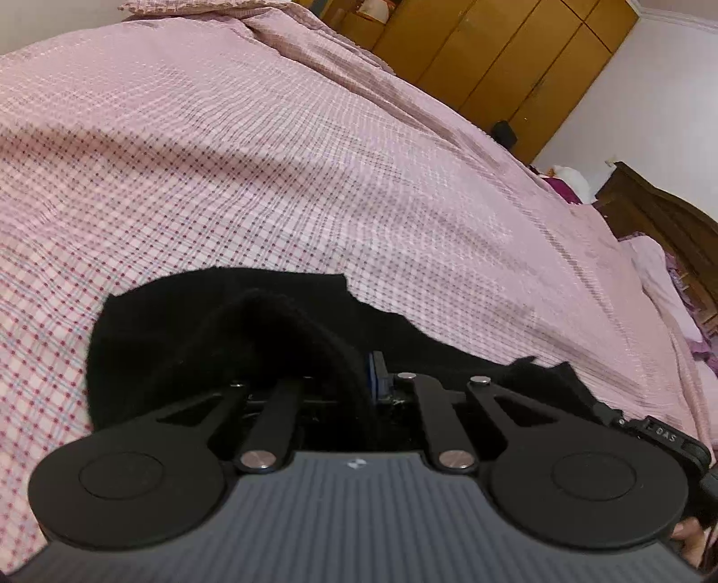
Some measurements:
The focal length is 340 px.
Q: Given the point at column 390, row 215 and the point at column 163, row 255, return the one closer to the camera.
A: The nearer one is the point at column 163, row 255.
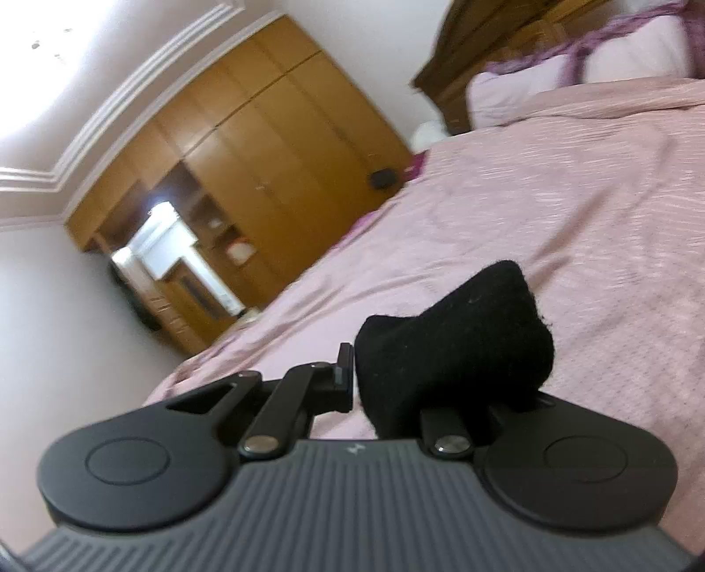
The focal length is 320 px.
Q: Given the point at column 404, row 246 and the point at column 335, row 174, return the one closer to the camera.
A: The nearer one is the point at column 404, row 246.
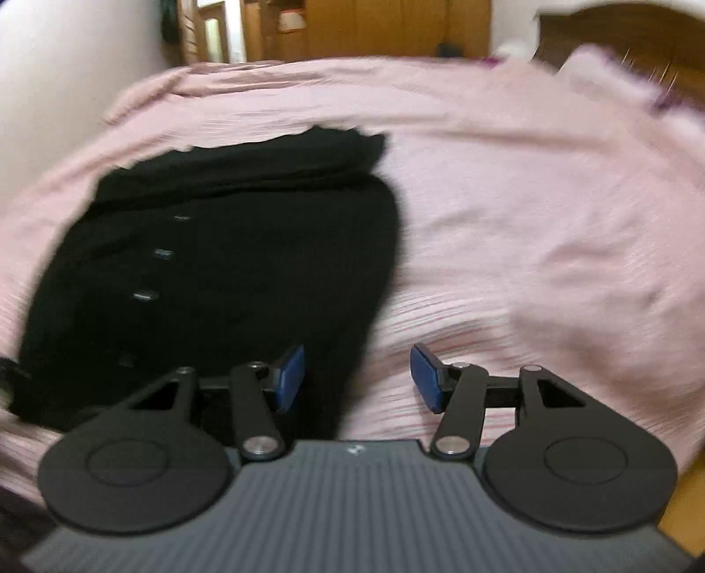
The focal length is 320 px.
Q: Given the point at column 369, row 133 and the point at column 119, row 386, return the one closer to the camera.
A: The nearer one is the point at column 119, row 386.
